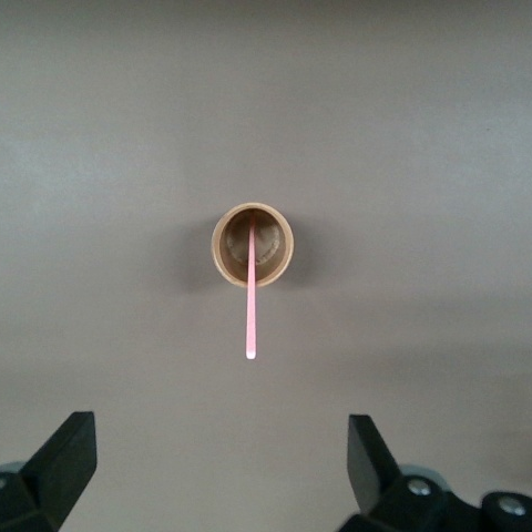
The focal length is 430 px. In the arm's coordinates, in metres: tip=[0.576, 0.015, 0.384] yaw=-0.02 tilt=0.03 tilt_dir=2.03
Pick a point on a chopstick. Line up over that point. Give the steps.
Chopstick: at (252, 305)
Spot straight below the gripper: (247, 288)
Gap right in the image ≈ 0.007 m
Gap up in the image ≈ 0.004 m
Image right, in the arm's axes = (cos(yaw), sin(yaw)) = (cos(-0.02), sin(-0.02)) = (1.000, -0.020)
Image up, in the arm's axes = (-sin(yaw), cos(yaw)) = (0.020, 1.000)
Move = gap right · image right + gap up · image up = 0.007 · (1.000, -0.020) + 0.004 · (0.020, 1.000) = (0.007, 0.004) m
Goal = tip + move = (0.576, 0.015) + (0.007, 0.004) = (0.583, 0.019) m
Length of the move = √(0.007² + 0.004²) = 0.008 m
Already lined up (within 0.02 m)? 0.008 < 0.02, so yes
